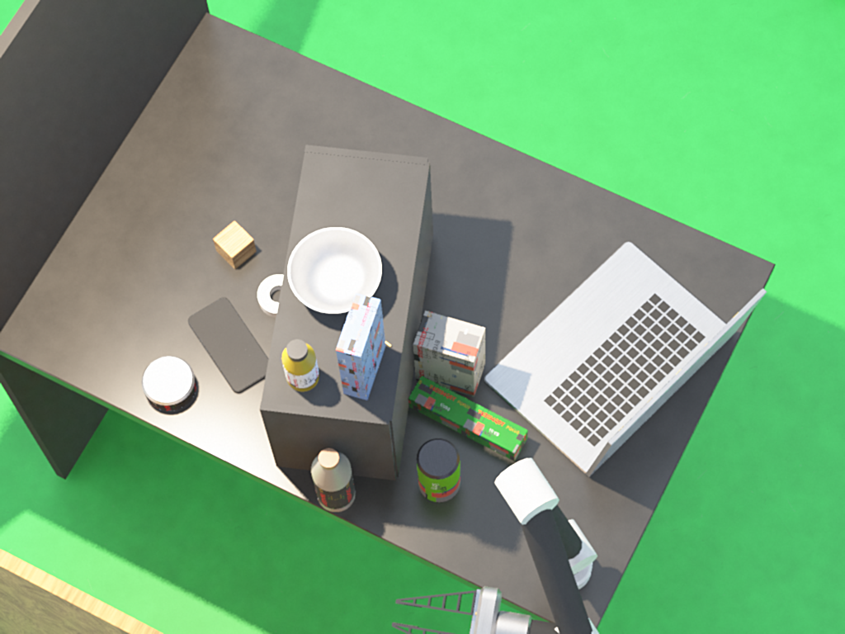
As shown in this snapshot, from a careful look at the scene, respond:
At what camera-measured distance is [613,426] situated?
10.308 ft

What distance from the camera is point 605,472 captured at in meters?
3.126

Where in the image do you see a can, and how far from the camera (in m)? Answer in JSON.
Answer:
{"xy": [169, 383], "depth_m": 3.166}

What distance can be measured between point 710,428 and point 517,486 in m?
1.386

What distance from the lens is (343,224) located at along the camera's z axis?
3.022 m

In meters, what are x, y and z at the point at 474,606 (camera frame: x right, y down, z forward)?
(0.071, 0.394, 2.698)

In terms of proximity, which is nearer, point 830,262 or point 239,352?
point 239,352

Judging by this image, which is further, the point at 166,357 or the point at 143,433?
the point at 143,433

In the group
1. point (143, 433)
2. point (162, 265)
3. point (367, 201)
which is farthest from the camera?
point (143, 433)

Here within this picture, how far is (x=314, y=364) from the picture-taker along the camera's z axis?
286.1 cm

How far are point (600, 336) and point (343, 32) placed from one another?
1.291 m

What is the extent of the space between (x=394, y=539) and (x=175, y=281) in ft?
1.885

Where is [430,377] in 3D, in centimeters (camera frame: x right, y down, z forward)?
(1.3, 9.7, 316.5)

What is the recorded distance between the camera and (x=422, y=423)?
10.386 feet

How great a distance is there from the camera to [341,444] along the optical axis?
3.003 meters

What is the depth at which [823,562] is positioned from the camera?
3748mm

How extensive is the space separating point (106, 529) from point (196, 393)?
28.33 inches

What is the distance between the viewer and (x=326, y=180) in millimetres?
3052
